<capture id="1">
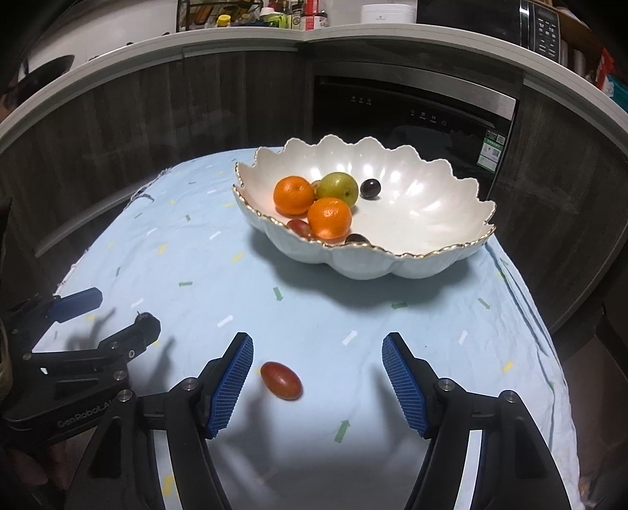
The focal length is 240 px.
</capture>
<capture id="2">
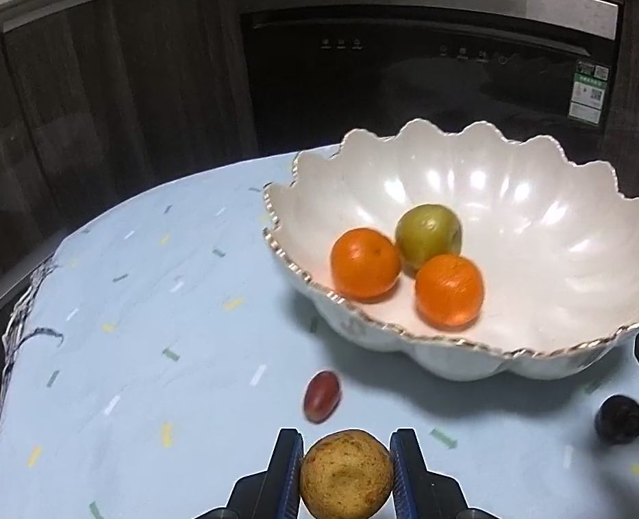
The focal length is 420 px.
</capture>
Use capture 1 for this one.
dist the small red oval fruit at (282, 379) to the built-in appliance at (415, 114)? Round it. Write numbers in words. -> Twenty-three inches.
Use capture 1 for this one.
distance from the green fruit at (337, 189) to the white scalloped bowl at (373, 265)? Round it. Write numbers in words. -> Five inches.
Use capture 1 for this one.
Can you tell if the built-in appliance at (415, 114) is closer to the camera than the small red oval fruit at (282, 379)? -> No.
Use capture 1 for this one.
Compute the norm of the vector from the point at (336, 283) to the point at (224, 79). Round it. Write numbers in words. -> Twenty-five inches.
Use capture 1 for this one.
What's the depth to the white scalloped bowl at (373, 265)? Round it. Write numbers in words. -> Six inches.
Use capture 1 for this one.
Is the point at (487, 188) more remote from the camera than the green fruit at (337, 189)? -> Yes.
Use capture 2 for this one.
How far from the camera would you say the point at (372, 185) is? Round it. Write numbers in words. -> Fourteen inches.
